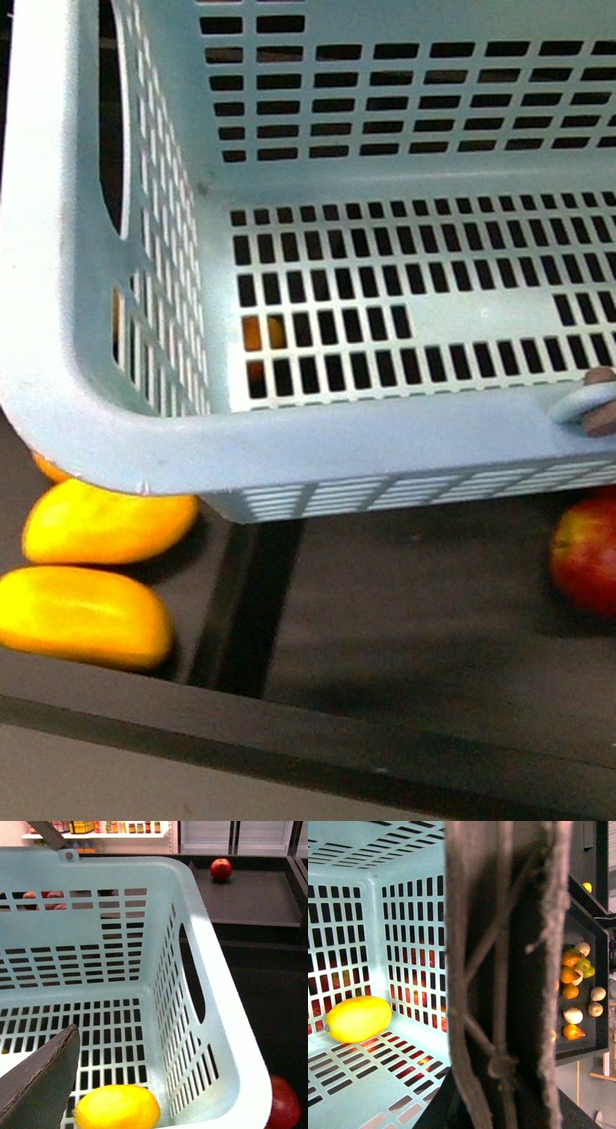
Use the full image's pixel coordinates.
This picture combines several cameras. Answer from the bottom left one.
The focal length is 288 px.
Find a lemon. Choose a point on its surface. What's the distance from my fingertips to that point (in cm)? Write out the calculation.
Where the fingertips would meet: at (195, 1037), depth ≈ 10.0 cm
Lemon: at (116, 1110), depth ≈ 25.7 cm
Ahead = object depth − fingertip depth = 25.7 − 10.0 = 15.7 cm
Right of the fingertips ≈ -5.9 cm
Down from the fingertips ≈ 10.2 cm
Straight-line distance = √(ahead² + right² + down²) = √(15.7² + (-5.9)² + 10.2²) = 19.6 cm
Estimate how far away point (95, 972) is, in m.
0.40
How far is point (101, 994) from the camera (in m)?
0.40
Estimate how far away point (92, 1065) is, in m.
0.34
